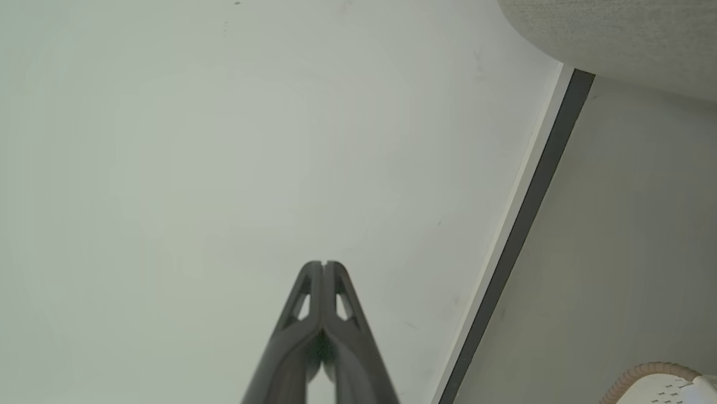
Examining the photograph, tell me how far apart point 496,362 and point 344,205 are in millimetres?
530

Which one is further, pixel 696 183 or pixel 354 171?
pixel 354 171

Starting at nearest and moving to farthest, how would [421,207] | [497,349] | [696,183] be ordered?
[696,183] → [421,207] → [497,349]

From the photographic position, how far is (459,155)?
0.68 meters

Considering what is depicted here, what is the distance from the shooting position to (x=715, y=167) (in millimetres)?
466

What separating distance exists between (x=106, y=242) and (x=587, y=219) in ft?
2.91

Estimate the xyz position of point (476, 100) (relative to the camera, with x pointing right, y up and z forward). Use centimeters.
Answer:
(19.3, 16.7, 64.4)

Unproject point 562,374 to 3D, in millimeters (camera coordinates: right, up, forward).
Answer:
(368, -310, 642)

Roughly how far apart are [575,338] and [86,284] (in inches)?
37.45

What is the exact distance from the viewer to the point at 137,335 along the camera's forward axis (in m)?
0.75

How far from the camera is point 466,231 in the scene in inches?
29.26

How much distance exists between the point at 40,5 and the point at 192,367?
2.469 feet

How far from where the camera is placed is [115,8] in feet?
1.73

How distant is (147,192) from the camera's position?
2.089ft

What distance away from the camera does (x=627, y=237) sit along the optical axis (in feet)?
1.88

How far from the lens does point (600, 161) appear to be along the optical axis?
0.64 m

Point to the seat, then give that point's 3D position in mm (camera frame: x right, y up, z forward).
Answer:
(655, 20), at (161, 98, 216)

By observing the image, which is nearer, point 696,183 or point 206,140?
point 696,183
